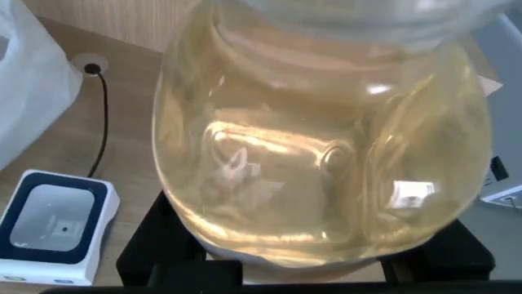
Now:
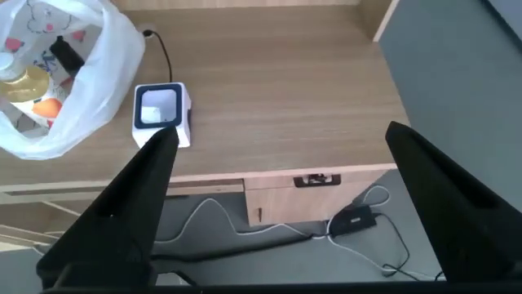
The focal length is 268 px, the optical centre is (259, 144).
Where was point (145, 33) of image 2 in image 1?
[88, 68]
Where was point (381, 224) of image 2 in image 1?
out of view
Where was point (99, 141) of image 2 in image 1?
out of view
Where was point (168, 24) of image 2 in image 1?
[127, 65]
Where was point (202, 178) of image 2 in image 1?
out of view
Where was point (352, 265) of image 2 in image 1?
out of view
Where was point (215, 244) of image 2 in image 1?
out of view
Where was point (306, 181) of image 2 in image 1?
out of view
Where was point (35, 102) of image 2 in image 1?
out of view
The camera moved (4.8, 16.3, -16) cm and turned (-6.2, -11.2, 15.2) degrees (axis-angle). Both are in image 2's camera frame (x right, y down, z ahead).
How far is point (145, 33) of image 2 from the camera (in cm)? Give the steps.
Match in image 1: (88, 68)
Lens distortion: small
With the camera's turn undone = (88, 68) rotated by (6.2, 11.2, -15.2) degrees = (135, 84)
Shift in y = 84 − 33 = 51 px
Pixels from centre = 84 − 144 = -60 px
Depth = (focal length × move down − pixels from centre × move ahead) ÷ shift = (268 × 16.3 − (-60) × (-16)) ÷ 51 = (4368.4 − 960) ÷ 51 = 3408.4 ÷ 51 = 66.8 cm
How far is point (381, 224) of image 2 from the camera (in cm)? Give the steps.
Match in image 1: out of view, so can't triangulate
Estimated depth ≈ 119.7 cm
